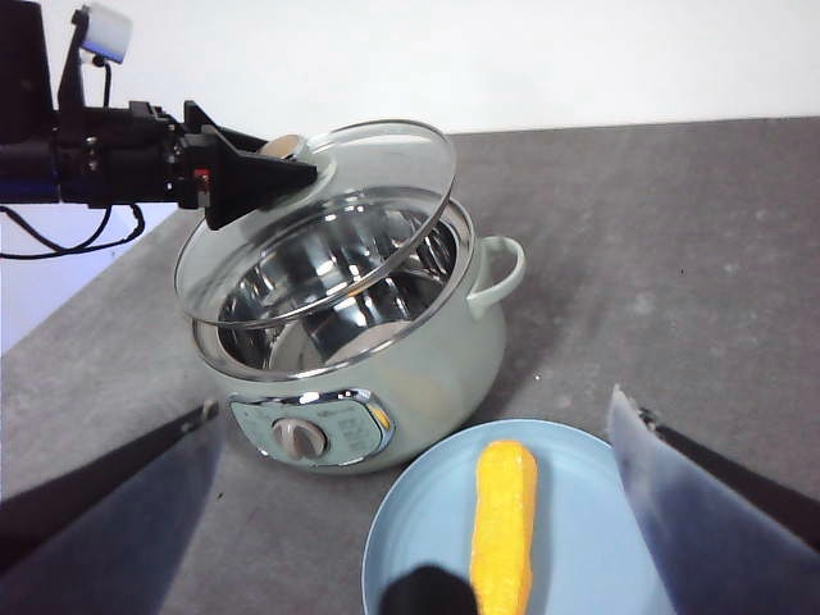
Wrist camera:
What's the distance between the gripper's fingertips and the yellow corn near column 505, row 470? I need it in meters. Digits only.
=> 0.277
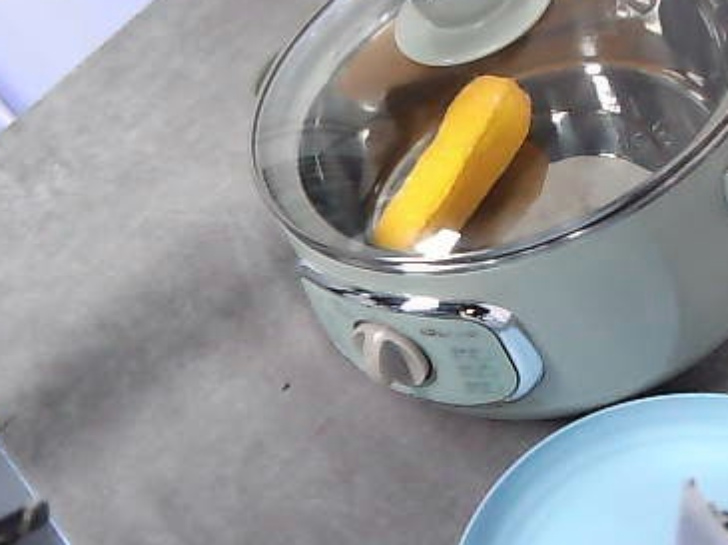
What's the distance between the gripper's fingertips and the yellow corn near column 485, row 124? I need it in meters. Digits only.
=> 0.363
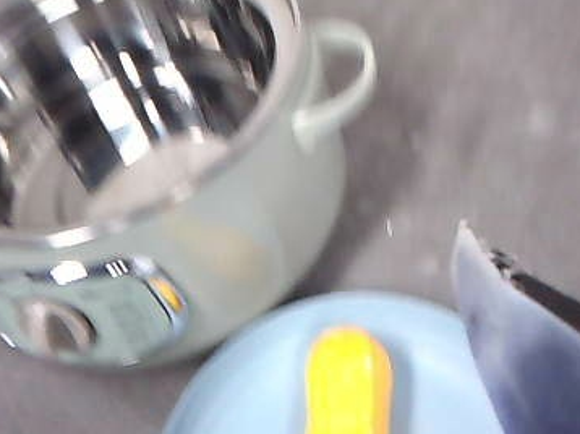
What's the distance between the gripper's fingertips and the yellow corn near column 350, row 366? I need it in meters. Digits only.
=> 0.240
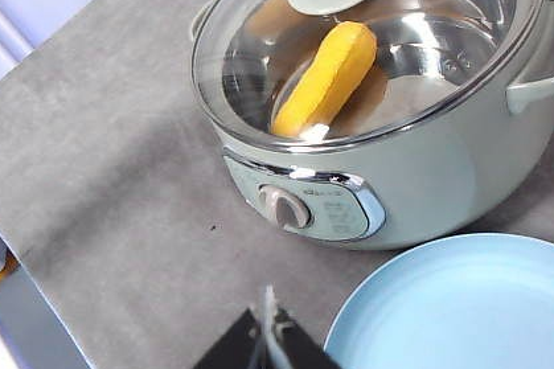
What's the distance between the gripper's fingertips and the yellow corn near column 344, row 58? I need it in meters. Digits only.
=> 0.361
